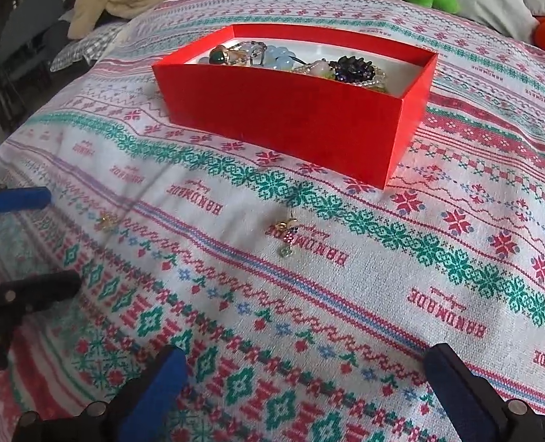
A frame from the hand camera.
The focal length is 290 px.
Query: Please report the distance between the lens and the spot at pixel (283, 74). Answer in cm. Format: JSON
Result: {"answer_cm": 13.0}
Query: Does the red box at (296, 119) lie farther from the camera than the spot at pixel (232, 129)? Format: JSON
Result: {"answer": false}
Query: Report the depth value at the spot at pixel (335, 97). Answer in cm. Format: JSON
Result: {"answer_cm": 12.3}
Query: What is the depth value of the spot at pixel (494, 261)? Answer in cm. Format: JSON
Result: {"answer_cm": 10.8}
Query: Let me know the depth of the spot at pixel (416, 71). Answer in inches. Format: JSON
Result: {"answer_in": 6.0}
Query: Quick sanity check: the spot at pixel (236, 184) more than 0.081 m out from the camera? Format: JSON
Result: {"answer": true}
